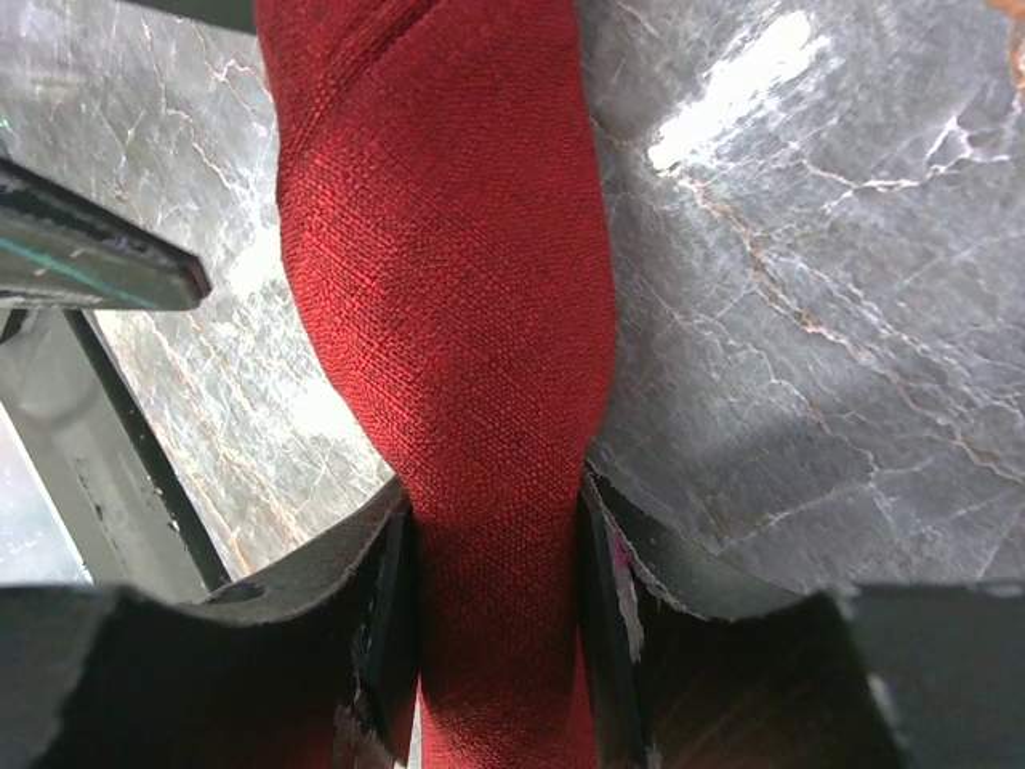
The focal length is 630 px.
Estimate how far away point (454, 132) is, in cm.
9.8
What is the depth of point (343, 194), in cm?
9.7
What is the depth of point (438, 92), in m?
0.10
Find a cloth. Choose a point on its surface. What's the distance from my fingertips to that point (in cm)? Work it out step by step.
Where the fingertips would meet: at (501, 473), depth ≈ 14.9 cm
Cloth: at (446, 241), depth ≈ 9.8 cm
Ahead = object depth - fingertip depth = 9.8 - 14.9 = -5.1 cm
Right of the fingertips ≈ -0.8 cm
Down from the fingertips ≈ -4.3 cm
Distance = sqrt(ahead^2 + right^2 + down^2) = sqrt((-5.1)^2 + (-0.8)^2 + (-4.3)^2) = 6.7 cm
